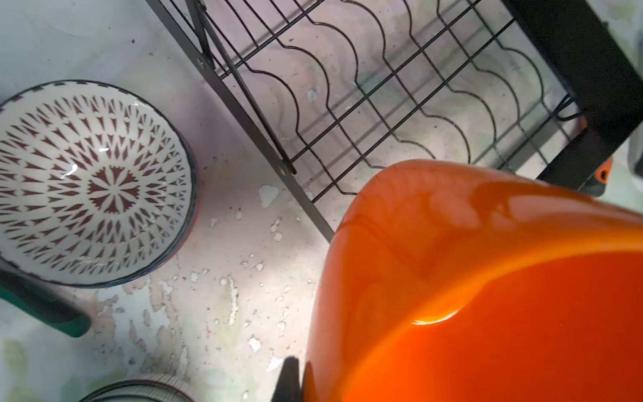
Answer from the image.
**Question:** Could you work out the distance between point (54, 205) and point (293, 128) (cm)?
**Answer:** Somewhere around 18.9 cm.

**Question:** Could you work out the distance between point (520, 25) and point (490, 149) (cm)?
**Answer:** Somewhere around 11.8 cm.

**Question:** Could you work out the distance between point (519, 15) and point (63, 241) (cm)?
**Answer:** Somewhere around 43.2 cm.

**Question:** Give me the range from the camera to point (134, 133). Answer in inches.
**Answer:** About 7.7 in from the camera.

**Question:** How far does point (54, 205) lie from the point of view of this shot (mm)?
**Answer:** It's roughly 182 mm from the lens.

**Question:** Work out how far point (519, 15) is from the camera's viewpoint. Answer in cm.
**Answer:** It's about 29.8 cm away.

